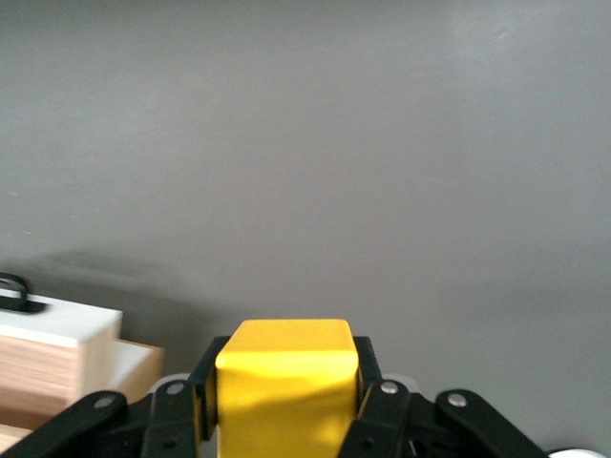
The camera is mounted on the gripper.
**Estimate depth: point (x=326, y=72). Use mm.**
489

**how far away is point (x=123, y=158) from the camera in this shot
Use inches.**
20.3

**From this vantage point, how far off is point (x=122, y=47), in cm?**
49.2

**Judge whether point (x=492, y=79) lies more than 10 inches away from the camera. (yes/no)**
yes

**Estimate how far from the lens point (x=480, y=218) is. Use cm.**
51.2

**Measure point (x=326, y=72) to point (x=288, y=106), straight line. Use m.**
0.066

